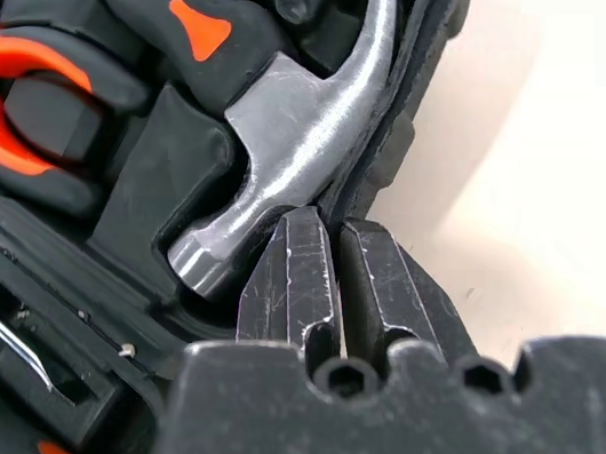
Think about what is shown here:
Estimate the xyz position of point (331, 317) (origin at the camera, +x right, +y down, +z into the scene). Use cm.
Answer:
(0.4, 1.3, 6.4)

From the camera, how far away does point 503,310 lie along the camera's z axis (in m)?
0.124

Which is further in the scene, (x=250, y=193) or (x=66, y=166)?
(x=66, y=166)

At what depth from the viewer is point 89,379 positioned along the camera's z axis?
13.3 centimetres

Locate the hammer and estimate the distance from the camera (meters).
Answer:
(313, 124), 0.102 meters

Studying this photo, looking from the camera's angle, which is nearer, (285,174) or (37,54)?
(285,174)

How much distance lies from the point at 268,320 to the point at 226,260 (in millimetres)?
44

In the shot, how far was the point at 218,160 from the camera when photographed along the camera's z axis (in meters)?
0.113

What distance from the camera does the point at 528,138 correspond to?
5.33 inches

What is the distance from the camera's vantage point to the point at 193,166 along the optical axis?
11.9 centimetres

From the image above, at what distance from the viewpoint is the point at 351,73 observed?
10.1cm

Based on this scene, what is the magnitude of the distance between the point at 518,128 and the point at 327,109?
0.070m

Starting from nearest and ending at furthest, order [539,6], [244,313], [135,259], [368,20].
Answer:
1. [244,313]
2. [368,20]
3. [135,259]
4. [539,6]

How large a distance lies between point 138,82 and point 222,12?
4.3 centimetres

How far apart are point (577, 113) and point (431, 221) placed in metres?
0.054

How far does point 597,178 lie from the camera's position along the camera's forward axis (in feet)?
0.418

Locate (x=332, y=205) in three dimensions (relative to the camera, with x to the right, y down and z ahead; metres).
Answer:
(0.007, -0.005, 0.104)

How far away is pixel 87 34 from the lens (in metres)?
0.145
